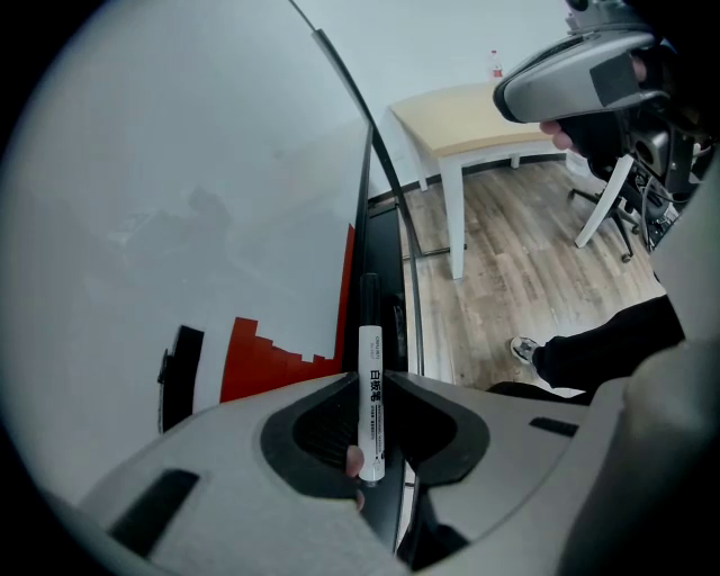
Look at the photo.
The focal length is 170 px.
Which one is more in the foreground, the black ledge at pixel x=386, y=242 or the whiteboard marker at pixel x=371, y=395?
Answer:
Between the black ledge at pixel x=386, y=242 and the whiteboard marker at pixel x=371, y=395, the one closer to the camera is the whiteboard marker.
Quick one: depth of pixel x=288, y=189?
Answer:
The distance from the camera to pixel x=288, y=189 comes out to 4 in.
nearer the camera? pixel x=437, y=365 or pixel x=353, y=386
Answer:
Between pixel x=437, y=365 and pixel x=353, y=386, the one that comes first in depth is pixel x=353, y=386.
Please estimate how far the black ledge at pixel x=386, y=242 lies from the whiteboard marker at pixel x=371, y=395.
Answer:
In the real scene, the black ledge at pixel x=386, y=242 and the whiteboard marker at pixel x=371, y=395 are separated by 5 in, point to point.
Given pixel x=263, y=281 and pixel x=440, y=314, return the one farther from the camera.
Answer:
Measured from the camera, the farther of pixel x=263, y=281 and pixel x=440, y=314 is pixel x=440, y=314.
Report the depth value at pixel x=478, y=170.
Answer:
In camera coordinates, pixel x=478, y=170 has a depth of 46 in.
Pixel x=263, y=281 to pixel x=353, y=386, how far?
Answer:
The actual distance between pixel x=263, y=281 and pixel x=353, y=386 is close to 3 in.
